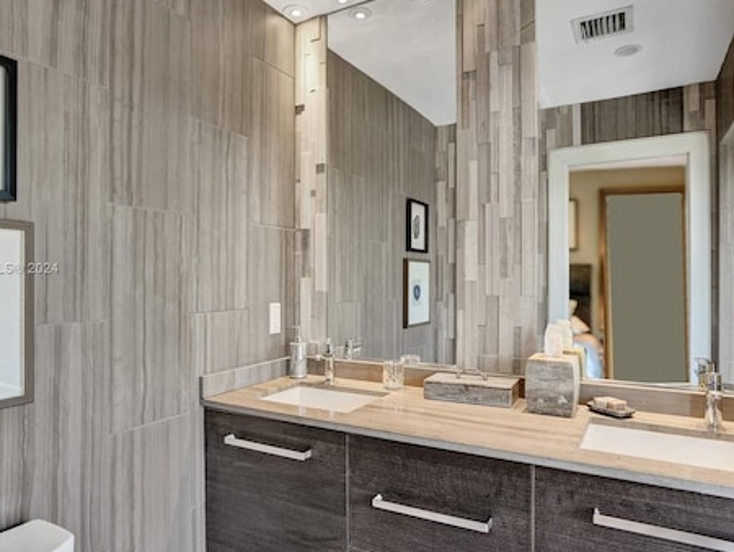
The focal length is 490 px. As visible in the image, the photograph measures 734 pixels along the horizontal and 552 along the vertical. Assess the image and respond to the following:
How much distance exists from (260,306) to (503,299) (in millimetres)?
952

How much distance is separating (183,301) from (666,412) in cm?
157

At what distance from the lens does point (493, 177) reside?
176 centimetres

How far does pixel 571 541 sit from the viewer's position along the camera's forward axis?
1102mm

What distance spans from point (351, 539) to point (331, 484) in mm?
156

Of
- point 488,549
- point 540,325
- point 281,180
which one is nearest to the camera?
point 488,549

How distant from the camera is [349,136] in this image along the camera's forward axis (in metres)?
2.10

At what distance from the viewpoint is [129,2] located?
58.3 inches

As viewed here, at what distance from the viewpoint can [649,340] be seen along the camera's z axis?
1567 mm

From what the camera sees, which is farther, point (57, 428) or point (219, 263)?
point (219, 263)

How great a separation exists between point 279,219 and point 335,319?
1.60 feet

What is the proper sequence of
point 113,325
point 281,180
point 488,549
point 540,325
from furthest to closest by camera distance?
point 281,180 > point 540,325 > point 113,325 > point 488,549

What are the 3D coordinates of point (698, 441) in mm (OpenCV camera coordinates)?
(898, 447, 1323)

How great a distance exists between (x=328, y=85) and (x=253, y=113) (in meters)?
0.38

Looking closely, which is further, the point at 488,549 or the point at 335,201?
the point at 335,201

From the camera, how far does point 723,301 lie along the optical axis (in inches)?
57.0

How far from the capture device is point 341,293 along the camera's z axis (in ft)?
6.88

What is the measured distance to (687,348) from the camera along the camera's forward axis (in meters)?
1.51

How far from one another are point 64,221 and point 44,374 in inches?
15.8

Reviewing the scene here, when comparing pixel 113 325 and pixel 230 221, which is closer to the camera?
pixel 113 325

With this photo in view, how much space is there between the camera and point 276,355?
2081mm

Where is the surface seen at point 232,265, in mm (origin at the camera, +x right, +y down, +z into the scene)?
(-507, -41, 1848)

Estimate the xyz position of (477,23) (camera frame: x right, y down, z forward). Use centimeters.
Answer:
(40, -92, 178)
